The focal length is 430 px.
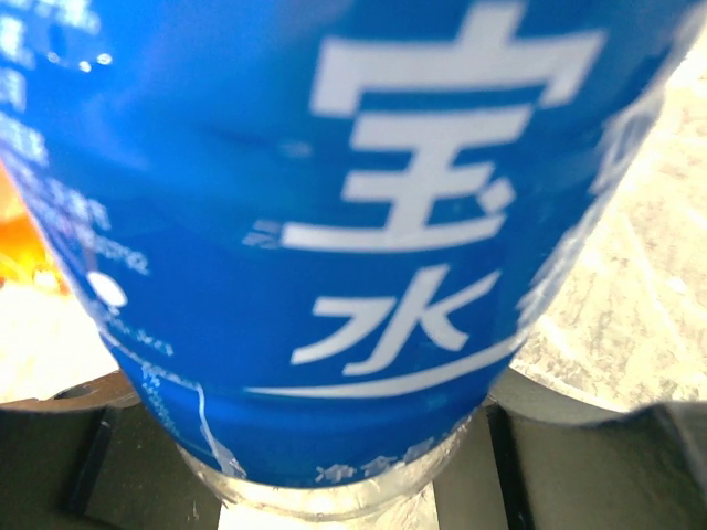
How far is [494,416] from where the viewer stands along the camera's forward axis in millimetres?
70

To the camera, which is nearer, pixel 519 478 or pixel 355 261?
pixel 355 261

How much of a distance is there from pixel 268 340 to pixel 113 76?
0.029 meters

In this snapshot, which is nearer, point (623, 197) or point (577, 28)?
point (577, 28)

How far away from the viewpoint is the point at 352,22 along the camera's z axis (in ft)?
0.110

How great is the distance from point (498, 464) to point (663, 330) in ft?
0.790

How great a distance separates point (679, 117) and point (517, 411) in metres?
0.358

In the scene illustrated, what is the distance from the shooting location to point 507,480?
6.8 centimetres

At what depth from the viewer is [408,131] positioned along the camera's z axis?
3.7 centimetres

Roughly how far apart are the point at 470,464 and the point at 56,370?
32.9 centimetres

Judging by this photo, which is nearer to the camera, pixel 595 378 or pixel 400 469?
pixel 400 469

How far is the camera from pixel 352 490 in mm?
73

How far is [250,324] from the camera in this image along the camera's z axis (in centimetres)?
4.6

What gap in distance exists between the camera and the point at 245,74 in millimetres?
35

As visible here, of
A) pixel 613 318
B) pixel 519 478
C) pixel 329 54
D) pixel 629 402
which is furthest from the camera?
pixel 613 318

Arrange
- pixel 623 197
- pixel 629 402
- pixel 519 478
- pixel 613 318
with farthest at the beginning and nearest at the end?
pixel 623 197 → pixel 613 318 → pixel 629 402 → pixel 519 478

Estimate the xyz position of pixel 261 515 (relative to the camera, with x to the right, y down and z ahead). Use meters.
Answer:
(-0.017, 0.046, 0.080)

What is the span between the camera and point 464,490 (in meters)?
0.086

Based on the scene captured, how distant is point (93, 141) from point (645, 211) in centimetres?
33.4

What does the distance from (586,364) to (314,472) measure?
23.4cm

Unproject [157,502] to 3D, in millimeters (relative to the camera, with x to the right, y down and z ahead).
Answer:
(-35, 42, 77)

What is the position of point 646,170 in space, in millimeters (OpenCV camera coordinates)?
(208, -68, 301)

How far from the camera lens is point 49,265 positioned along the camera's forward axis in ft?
0.487
